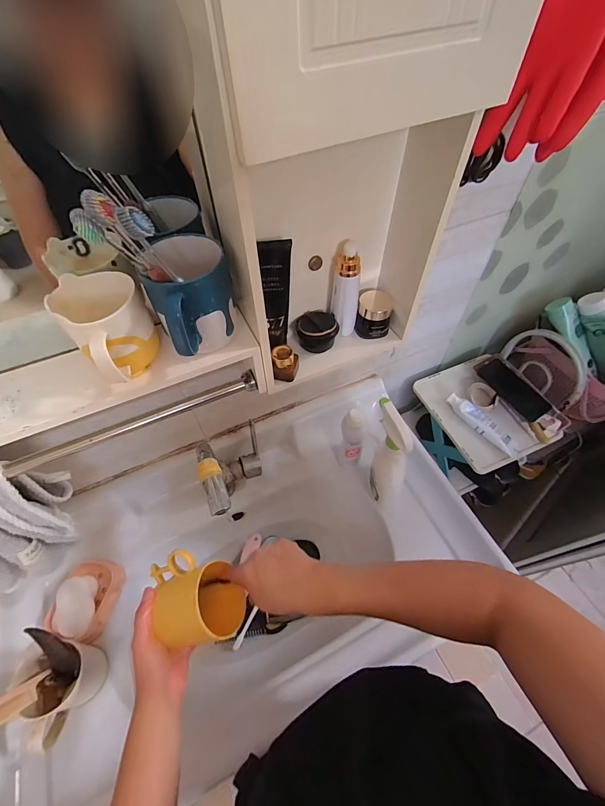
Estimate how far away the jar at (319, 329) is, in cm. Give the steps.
Opposite edges: (295, 329), (339, 329)
Actual size ≈ 6.7 cm
Apparent size = 339 - 295 = 44 px
Focal length ≈ 330 px
Depth = focal length · actual size / apparent size = 330 · 6.7 / 44 = 50.2 cm
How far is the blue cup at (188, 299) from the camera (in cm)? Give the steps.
Opposite edges: (187, 234), (187, 356)
Actual size ≈ 13.2 cm
Apparent size = 356 - 234 = 122 px
Depth = focal length · actual size / apparent size = 330 · 13.2 / 122 = 35.7 cm
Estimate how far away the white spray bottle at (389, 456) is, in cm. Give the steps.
Opposite edges: (391, 401), (378, 502)
Actual size ≈ 18.1 cm
Apparent size = √((391 - 378)² + (502 - 401)²) = 102 px
Depth = focal length · actual size / apparent size = 330 · 18.1 / 102 = 58.6 cm
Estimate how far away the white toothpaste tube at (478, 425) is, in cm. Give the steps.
Opposite edges: (450, 395), (517, 454)
Actual size ≈ 20.0 cm
Apparent size = √((517 - 450)² + (454 - 395)²) = 89 px
Depth = focal length · actual size / apparent size = 330 · 20.0 / 89 = 74.2 cm
